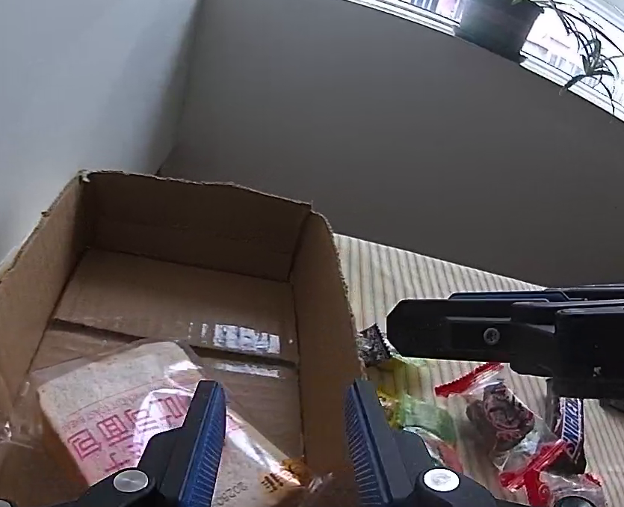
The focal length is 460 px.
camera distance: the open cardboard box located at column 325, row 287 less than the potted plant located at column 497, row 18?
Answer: Yes
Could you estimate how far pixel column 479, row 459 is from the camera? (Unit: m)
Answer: About 0.25 meters
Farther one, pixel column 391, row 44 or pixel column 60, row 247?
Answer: Pixel column 391, row 44
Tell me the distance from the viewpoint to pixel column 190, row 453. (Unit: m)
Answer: About 0.08 meters
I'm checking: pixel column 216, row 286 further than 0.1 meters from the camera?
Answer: Yes
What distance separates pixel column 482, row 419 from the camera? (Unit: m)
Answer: About 0.25 meters
